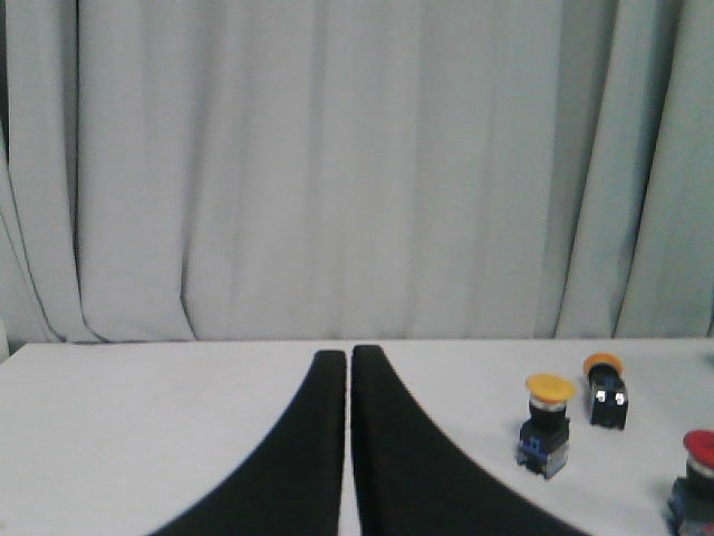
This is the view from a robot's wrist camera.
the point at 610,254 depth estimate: 0.669 meters
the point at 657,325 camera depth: 0.704 meters
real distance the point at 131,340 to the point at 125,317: 0.034 meters
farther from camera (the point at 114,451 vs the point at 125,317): the point at 125,317
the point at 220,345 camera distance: 0.671 meters
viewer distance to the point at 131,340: 0.666 meters
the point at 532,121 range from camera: 0.609 meters
